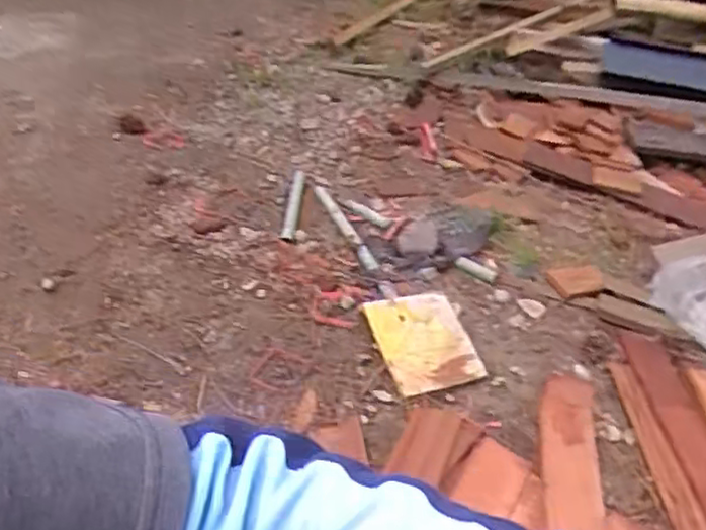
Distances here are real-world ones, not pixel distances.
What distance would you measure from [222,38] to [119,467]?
6.786ft

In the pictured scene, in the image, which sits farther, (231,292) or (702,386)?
(231,292)

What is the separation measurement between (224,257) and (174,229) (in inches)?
4.75

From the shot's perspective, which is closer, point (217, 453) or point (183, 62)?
point (217, 453)

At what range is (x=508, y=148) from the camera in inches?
61.69

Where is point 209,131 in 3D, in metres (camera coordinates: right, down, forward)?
(-0.324, -0.301, 1.578)

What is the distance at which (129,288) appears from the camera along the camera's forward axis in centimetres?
111.6

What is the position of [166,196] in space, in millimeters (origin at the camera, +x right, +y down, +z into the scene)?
(-363, -133, 1354)

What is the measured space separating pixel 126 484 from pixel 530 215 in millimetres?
1238

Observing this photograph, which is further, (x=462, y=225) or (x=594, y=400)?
(x=462, y=225)

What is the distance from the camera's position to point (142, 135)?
1.546m

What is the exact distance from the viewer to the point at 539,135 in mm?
1572

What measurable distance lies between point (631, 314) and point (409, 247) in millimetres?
379

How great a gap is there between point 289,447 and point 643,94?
5.033 ft

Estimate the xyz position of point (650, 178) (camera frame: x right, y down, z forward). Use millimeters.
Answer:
(641, -186, 1497)

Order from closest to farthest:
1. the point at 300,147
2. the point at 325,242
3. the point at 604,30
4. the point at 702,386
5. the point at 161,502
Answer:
the point at 161,502 < the point at 702,386 < the point at 325,242 < the point at 300,147 < the point at 604,30

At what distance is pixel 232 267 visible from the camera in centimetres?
119.1

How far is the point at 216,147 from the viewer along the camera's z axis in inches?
61.44

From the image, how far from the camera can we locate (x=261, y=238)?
1.248m

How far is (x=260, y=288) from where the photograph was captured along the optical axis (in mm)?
1130

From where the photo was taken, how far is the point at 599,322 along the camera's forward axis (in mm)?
1114

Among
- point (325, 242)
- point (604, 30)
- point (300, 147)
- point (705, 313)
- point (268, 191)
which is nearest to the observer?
point (705, 313)

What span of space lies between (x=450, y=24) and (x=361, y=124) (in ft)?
2.637
